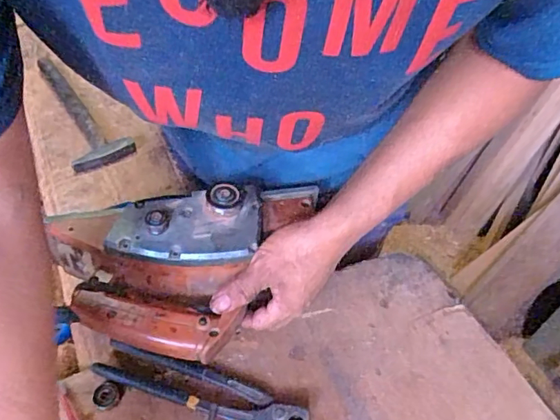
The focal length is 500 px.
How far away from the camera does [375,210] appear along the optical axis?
1.449ft

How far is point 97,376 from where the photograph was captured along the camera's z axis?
50.4 centimetres

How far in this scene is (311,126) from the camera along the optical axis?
412 millimetres

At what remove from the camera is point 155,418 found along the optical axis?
0.49 metres

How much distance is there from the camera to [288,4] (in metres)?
0.28

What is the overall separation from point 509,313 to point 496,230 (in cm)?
28.6

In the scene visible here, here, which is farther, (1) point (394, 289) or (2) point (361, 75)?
(1) point (394, 289)

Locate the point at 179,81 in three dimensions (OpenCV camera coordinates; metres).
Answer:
(-0.070, -0.090, 0.351)

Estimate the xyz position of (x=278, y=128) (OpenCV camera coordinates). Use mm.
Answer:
(-1, -68, 415)

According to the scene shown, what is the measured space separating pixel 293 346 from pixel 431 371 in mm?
145

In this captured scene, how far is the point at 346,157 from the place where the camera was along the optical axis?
547 millimetres

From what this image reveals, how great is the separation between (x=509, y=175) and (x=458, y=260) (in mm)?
308

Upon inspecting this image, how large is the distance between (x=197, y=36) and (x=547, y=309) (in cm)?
130.6

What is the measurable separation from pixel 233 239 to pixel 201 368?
0.472 feet

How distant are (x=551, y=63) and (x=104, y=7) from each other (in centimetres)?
32.0

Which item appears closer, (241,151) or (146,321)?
(146,321)

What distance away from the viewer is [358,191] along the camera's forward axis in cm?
44.8

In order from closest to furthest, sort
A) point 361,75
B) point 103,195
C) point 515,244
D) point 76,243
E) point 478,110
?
point 361,75
point 478,110
point 76,243
point 103,195
point 515,244

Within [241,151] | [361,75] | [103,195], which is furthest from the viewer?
[103,195]

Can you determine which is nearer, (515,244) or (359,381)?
(359,381)

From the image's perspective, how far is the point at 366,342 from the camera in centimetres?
53.8

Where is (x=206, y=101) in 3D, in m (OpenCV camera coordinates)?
(-0.055, -0.081, 0.374)

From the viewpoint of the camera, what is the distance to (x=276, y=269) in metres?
0.46
